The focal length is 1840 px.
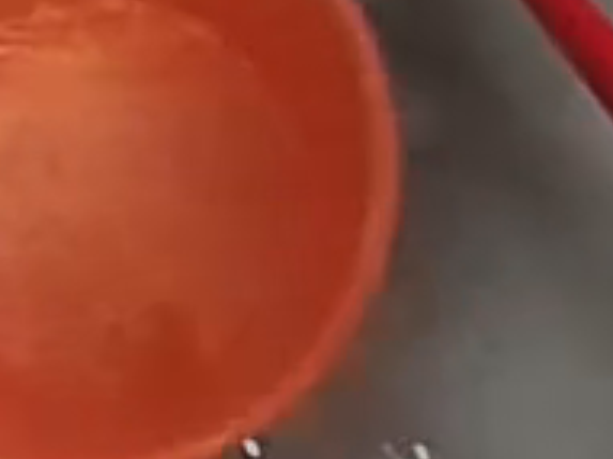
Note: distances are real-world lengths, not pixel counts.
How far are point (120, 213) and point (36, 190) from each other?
56 mm

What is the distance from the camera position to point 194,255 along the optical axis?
1170 mm

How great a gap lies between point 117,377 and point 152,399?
0.026 metres

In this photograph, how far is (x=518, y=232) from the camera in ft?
4.038

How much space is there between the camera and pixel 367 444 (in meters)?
1.240

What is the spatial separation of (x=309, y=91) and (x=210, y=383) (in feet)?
0.619

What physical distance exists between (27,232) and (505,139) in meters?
0.319

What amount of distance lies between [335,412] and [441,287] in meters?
0.109

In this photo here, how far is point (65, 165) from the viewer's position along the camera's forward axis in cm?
117.3

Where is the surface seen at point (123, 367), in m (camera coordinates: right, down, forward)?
(-0.113, 0.086, 1.142)

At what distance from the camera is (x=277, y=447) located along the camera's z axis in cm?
124.1

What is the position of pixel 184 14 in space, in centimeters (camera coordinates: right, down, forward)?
(-7.5, -13.4, 114.1)

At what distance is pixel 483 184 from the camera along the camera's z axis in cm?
123.6

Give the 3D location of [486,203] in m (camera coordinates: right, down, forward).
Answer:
(0.117, -0.017, 1.238)

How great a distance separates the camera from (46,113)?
3.816 feet

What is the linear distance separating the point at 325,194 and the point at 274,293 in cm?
6.9

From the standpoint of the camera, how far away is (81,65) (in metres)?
1.157

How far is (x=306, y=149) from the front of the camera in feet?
3.711
